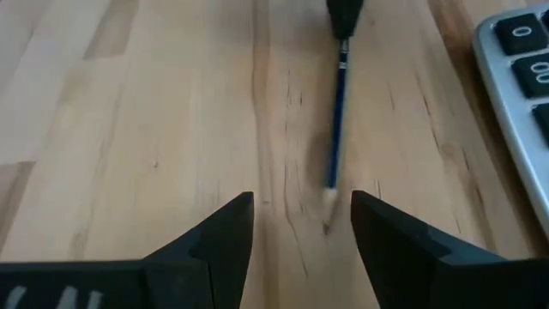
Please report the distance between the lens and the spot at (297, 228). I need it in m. That's 0.111 m.
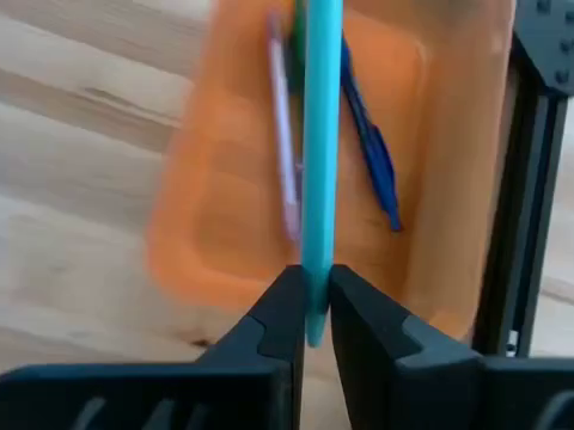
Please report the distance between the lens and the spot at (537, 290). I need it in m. That's 0.207 m.
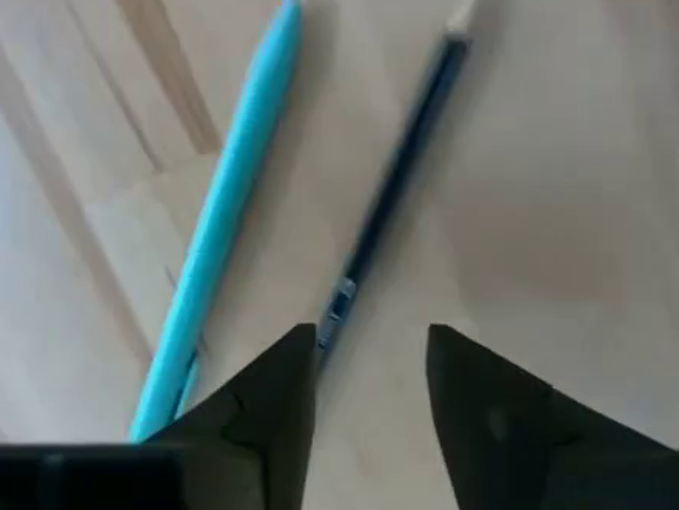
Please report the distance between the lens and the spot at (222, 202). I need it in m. That's 0.123 m.
